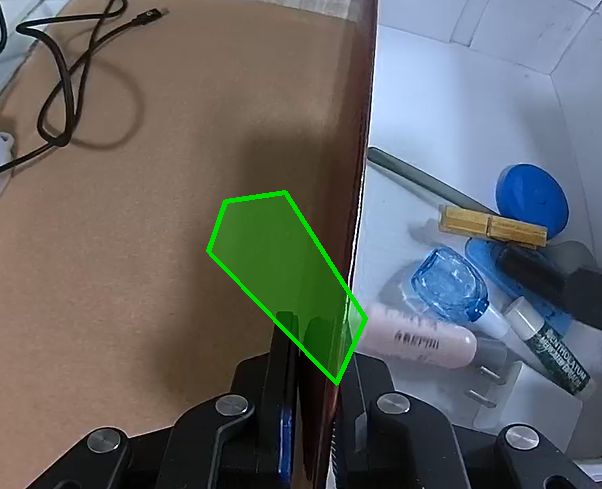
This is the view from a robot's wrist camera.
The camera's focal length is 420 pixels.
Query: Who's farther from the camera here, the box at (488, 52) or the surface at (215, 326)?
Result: Looks like the box at (488, 52).
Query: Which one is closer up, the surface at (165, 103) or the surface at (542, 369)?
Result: The surface at (542, 369) is in front.
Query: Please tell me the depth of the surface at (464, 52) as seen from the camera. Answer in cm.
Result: I'd say 28.0 centimetres.
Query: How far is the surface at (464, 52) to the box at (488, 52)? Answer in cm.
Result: Just about 2.3 centimetres.
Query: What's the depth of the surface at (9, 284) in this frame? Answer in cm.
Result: Estimated at 17.3 centimetres.
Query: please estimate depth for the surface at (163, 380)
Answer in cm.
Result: It's roughly 16.8 centimetres from the lens.
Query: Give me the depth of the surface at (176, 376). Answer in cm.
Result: Somewhere near 17.0 centimetres.
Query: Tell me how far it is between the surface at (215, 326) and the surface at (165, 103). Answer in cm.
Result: roughly 13.7 centimetres
